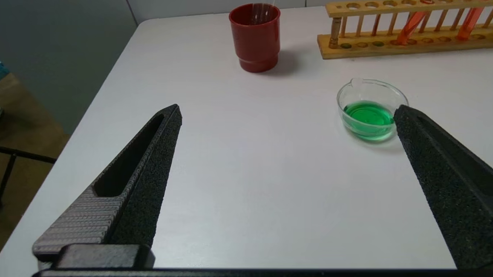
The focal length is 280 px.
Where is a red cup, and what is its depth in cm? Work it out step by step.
Pixel: (255, 37)
Edges: (233, 38), (279, 38)
Span in pixels = 279 - 233 = 46 px
Actual span ≈ 7.3 cm
Depth = focal length × actual span / span in pixels = 280 × 7.3 / 46 = 44.4 cm
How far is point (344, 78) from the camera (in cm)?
44.7
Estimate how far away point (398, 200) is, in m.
0.298
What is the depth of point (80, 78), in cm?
79.9
